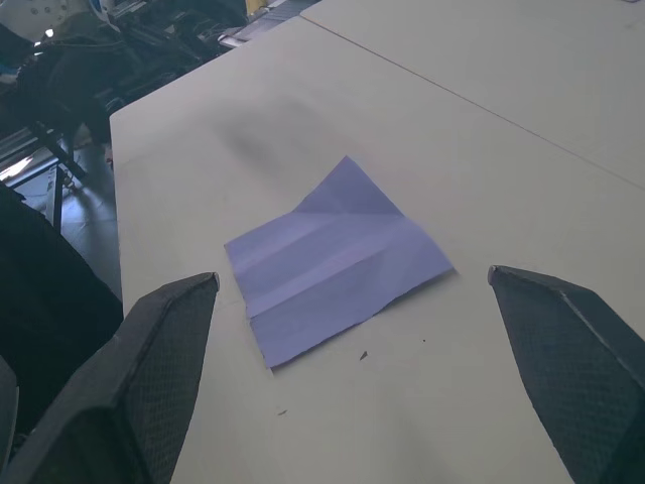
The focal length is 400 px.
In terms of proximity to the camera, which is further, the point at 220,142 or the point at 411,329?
the point at 220,142

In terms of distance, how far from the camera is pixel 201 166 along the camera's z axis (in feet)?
1.50

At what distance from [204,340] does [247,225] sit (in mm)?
269

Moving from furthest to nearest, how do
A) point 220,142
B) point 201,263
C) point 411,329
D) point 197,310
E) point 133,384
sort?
point 220,142
point 201,263
point 411,329
point 197,310
point 133,384

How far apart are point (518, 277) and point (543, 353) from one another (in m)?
0.02

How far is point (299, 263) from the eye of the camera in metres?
0.30

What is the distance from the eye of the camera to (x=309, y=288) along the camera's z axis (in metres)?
0.28

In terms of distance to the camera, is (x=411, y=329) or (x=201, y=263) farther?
(x=201, y=263)

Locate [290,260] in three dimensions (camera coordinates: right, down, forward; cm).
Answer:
(-2.4, 1.6, 30.4)

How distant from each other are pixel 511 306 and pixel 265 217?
0.918 feet

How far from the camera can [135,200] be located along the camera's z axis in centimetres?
45.7

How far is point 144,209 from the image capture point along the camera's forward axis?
437mm

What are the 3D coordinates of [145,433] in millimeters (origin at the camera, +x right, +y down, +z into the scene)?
(-28, 31, 63)

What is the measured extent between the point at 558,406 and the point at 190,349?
7.3 centimetres

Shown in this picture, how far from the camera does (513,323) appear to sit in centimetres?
9.1

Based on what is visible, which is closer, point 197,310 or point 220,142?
point 197,310

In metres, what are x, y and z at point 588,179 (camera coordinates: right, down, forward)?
(0.185, -0.042, 0.272)

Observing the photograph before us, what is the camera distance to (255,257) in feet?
1.05

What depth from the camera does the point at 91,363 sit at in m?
0.06

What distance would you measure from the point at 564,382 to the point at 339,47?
0.57 meters

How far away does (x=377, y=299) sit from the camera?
25.4 centimetres

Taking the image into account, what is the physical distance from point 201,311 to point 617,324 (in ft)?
0.26

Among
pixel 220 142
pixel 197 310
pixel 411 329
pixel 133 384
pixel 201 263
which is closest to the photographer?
pixel 133 384
